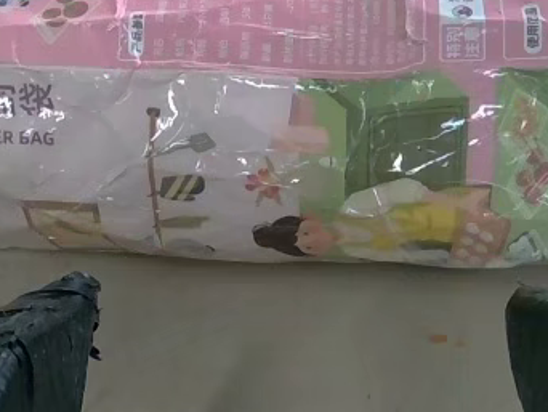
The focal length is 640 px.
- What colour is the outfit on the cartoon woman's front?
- It is yellow.
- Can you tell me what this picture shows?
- A shiny plastic package printed with a cartoon woman and kitchen items lies on a plain pale surface, with the dark tips of a gripper at the lower edges.
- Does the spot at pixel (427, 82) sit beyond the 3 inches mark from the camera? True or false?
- True.
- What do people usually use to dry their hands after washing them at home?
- A towel
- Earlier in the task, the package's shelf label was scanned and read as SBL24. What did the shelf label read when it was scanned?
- SBL24
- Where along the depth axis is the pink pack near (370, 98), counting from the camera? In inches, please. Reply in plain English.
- The camera is separated from the pink pack near (370, 98) by 5.4 inches.
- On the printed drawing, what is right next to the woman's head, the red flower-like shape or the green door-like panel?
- The red flower-like shape is closer to her head.
